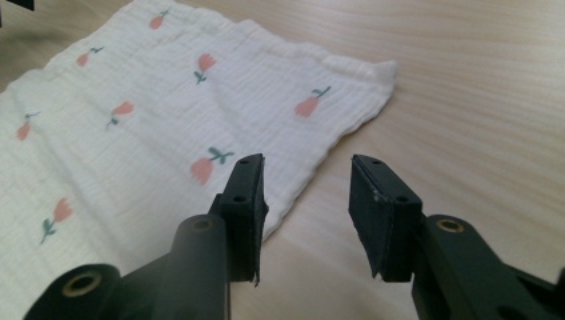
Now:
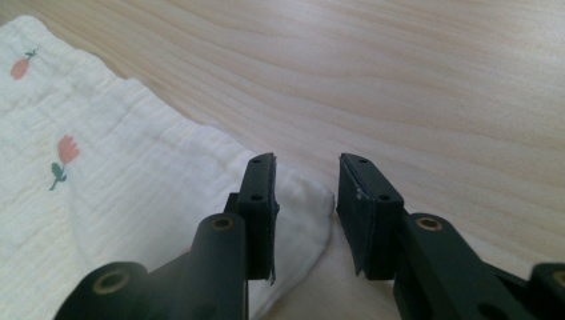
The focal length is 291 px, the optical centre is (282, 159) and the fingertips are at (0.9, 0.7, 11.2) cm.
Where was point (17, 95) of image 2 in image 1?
[159, 36]
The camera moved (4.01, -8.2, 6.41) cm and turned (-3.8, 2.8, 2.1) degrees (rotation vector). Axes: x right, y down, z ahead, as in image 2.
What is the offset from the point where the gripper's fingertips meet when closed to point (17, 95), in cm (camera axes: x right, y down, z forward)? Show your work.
Match in image 1: (159, 36)
Lens distortion: small
Corrected for the turn = (159, 36) rotated by (3.8, -2.8, -2.1) degrees = (133, 15)
Shift in x = 133 - 17 = 116 px
Pixels from centre = 133 - 282 = -149 px
Depth = (focal length × move right - pixels from centre × move ahead) / shift = (291 × 4.01 - (-149) × 6.41) / 116 = (1166.91 - (-955.09)) / 116 = 2122 / 116 = 18.3 cm
Right of the camera ≈ -16.8 cm
Down from the camera ≈ -4.1 cm
Offset = (right, down, depth) - fingertips = (-16.8, -4.1, 18.3) - (0.9, 0.7, 11.2) = (-17.7, -4.8, 7.1) cm
Between the fingers? no
